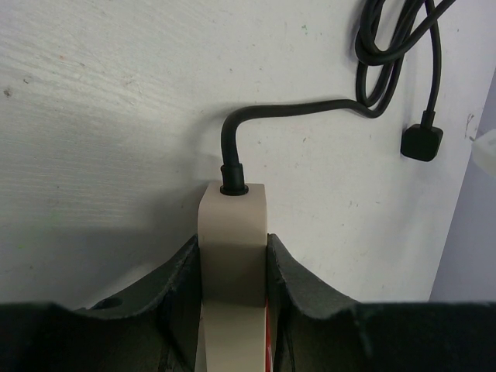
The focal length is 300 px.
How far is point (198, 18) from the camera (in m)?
0.135
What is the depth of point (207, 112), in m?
0.149
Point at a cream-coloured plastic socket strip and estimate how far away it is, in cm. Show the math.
Location: (231, 221)
Opposite edges: (202, 277), (265, 277)
Span in the image = 265 − 202 = 63 px
Actual span ≈ 2.6 cm
Distance from the camera = focal length × actual span ÷ span in the image = 300 × 2.6 ÷ 63 = 12.4 cm
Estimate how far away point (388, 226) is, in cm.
36.1
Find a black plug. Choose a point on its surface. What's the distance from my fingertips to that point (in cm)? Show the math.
Where the fingertips would meet: at (236, 238), depth ≈ 14.8 cm
Black plug: at (421, 139), depth ≈ 31.9 cm
Ahead = object depth − fingertip depth = 31.9 − 14.8 = 17.1 cm
Right of the fingertips ≈ 18.7 cm
Down from the fingertips ≈ -7.6 cm
Straight-line distance = √(ahead² + right² + down²) = √(17.1² + 18.7² + (-7.6)²) = 26.5 cm
